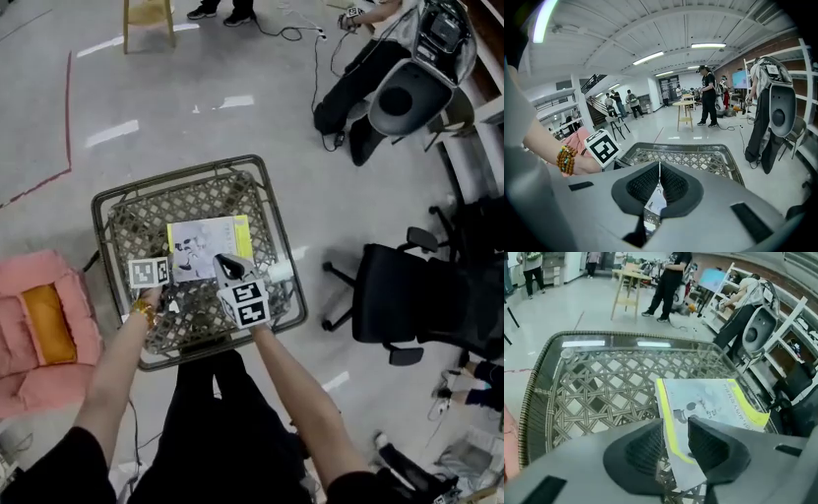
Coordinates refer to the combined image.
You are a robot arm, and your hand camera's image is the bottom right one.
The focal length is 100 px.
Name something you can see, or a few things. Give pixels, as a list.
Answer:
- book (714, 402)

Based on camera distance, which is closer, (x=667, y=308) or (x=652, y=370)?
(x=652, y=370)

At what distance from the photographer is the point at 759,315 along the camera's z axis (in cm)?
61.8

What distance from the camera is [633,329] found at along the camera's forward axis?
1494 millimetres

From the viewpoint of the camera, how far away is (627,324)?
1531mm

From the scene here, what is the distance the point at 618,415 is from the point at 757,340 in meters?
1.288

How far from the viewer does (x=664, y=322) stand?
1.972m

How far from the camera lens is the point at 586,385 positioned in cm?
19.8

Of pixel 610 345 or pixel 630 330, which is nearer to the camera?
pixel 610 345

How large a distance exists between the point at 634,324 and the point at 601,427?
5.800 feet

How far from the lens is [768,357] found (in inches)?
55.48

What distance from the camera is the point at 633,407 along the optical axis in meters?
0.202

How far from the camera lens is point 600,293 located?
201.1 centimetres

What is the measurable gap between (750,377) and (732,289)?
259.4 cm

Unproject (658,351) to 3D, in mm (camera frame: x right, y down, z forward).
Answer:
(-7, -84, 316)

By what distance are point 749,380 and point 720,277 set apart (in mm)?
3012

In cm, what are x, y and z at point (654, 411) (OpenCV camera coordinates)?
(-1.3, 6.9, 21.1)

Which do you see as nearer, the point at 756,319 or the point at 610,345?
the point at 610,345
